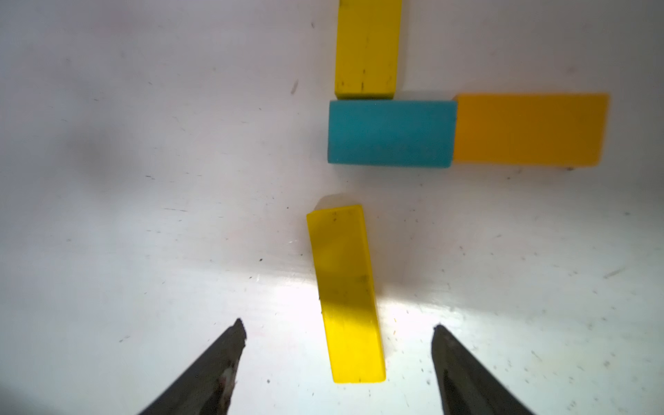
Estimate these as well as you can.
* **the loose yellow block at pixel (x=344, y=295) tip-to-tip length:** 9.3 cm
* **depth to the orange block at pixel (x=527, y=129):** 10.4 cm
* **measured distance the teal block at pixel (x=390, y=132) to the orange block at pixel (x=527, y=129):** 6.0 cm
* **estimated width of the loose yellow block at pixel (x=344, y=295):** 3.0 cm
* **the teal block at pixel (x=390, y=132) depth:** 11.3 cm
